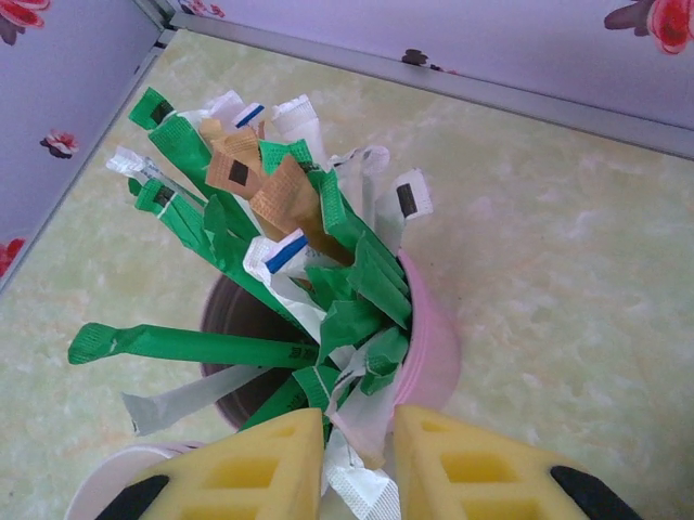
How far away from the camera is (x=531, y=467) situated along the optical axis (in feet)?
0.208

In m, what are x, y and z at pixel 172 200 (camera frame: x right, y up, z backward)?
(-0.064, 0.022, -0.152)

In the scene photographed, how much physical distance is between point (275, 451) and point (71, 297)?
0.486m

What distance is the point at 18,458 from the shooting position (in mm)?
415

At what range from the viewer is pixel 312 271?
0.111m

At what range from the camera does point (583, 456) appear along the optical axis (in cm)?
26.2

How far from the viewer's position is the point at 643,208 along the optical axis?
29.3cm

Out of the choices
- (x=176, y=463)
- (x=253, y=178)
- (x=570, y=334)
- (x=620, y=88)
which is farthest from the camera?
(x=620, y=88)

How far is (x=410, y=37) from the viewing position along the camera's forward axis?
38.4cm

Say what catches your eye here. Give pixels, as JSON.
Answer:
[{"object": "pink cup", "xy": [434, 347]}]

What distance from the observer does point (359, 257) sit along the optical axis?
11.1 cm

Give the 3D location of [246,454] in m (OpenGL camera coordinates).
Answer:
(-0.018, -0.033, -0.071)

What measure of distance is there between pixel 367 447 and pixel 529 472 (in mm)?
61

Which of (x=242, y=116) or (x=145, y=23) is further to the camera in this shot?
(x=145, y=23)

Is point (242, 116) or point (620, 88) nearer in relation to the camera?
point (242, 116)

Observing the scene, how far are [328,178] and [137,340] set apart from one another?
88mm

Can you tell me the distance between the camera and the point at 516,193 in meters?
0.327

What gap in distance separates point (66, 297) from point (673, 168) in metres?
0.576
